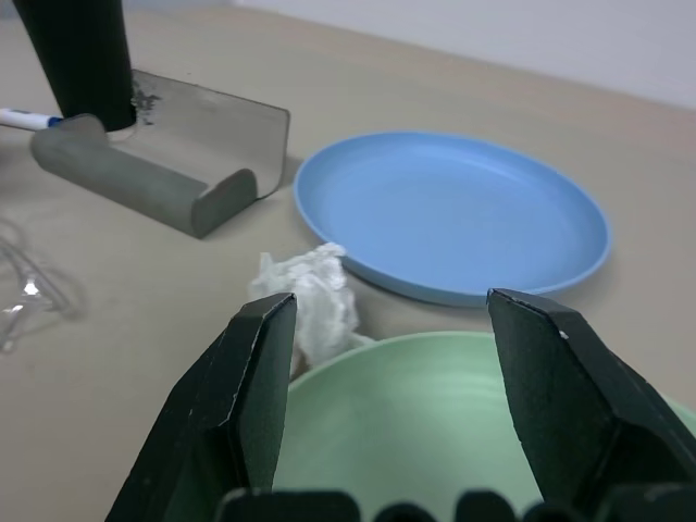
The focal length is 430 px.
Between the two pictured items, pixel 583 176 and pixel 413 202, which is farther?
pixel 583 176

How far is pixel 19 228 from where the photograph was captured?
245 millimetres

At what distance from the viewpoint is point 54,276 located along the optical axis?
0.216 meters

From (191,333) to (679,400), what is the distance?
0.216 meters

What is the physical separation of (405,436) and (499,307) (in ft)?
0.283

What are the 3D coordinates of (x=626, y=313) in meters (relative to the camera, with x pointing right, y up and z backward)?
(0.151, -0.028, -0.224)

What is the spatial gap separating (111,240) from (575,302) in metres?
0.260

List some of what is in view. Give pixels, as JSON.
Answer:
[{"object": "blue cap", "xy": [54, 122]}]

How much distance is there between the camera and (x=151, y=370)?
180 mm

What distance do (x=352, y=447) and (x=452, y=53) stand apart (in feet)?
2.087

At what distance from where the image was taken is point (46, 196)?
0.275 meters

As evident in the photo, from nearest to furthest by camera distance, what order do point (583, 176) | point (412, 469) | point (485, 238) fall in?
point (412, 469)
point (485, 238)
point (583, 176)

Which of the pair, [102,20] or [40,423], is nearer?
[40,423]

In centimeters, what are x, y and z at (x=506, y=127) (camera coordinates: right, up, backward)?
(16.2, 13.1, -41.8)

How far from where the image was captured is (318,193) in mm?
276

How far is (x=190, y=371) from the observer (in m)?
0.069

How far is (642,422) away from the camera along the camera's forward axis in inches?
2.35

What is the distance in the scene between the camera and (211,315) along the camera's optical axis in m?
0.204
